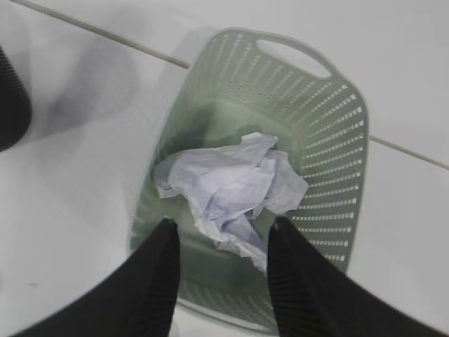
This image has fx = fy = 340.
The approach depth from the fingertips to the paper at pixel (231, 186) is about 13.5 centimetres.
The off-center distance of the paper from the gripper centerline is 0.9 centimetres to the right.
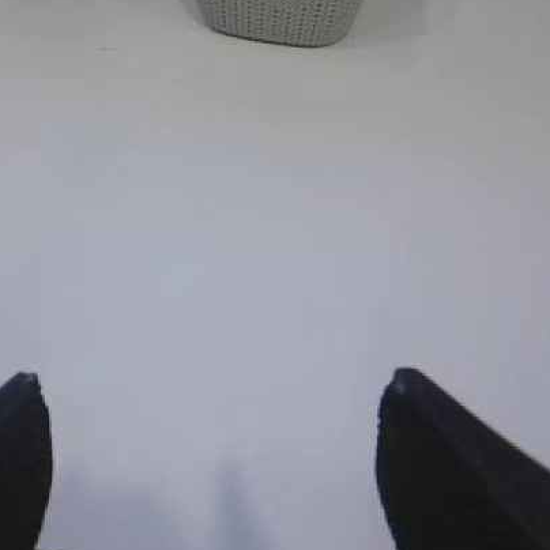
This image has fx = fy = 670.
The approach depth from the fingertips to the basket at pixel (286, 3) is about 42.9 centimetres.
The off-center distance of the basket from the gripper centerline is 6.4 centimetres to the right.
